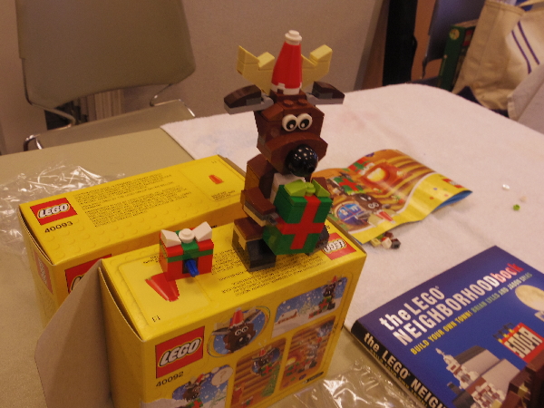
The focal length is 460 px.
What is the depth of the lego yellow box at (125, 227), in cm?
32.6
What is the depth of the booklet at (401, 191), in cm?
57.3
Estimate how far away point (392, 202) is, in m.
0.564
